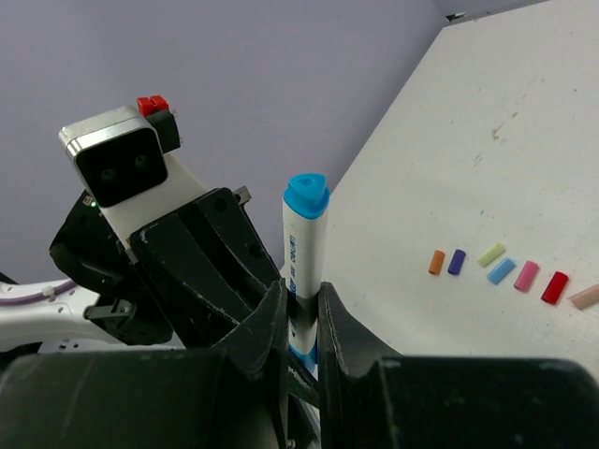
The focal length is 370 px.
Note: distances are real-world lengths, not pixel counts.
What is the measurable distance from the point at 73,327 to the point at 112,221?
199mm

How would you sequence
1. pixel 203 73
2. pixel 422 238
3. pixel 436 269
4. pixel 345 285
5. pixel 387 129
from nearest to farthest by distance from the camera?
1. pixel 436 269
2. pixel 422 238
3. pixel 345 285
4. pixel 203 73
5. pixel 387 129

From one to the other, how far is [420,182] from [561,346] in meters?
0.317

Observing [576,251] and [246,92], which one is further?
[246,92]

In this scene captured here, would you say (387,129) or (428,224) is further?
(387,129)

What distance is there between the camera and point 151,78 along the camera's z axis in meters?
0.634

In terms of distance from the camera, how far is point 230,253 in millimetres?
200

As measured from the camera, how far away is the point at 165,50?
62.7cm

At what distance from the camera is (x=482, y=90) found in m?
0.575

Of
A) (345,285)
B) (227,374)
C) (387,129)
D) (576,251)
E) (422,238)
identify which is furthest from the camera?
(387,129)

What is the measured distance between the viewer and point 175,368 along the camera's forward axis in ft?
0.122

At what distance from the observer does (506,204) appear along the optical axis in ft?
1.437

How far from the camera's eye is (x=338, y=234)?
0.694 metres

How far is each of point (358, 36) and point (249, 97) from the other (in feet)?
0.856

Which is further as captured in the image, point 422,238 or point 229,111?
point 229,111

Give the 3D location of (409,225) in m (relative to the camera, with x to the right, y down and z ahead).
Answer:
(0.154, -0.007, 0.554)

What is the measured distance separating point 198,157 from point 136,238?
1.794 ft

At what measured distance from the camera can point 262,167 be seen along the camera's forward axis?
75.5 cm

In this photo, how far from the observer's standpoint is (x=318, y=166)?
80.0 cm

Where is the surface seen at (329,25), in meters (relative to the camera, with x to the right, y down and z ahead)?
(0.045, -0.401, 0.715)

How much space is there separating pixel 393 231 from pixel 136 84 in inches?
19.73

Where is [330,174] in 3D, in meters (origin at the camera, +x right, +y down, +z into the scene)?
(0.053, -0.124, 0.816)

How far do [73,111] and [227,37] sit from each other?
0.293 m
